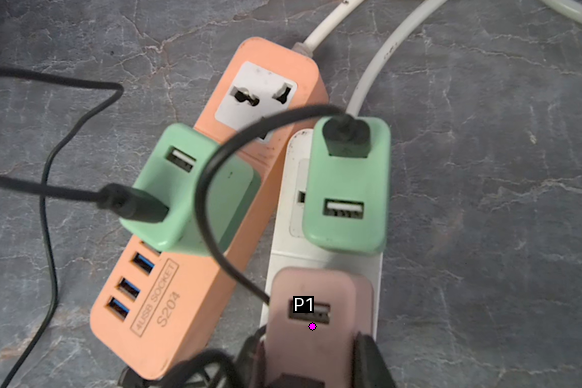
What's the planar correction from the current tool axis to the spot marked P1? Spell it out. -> Two millimetres right, fifteen millimetres up
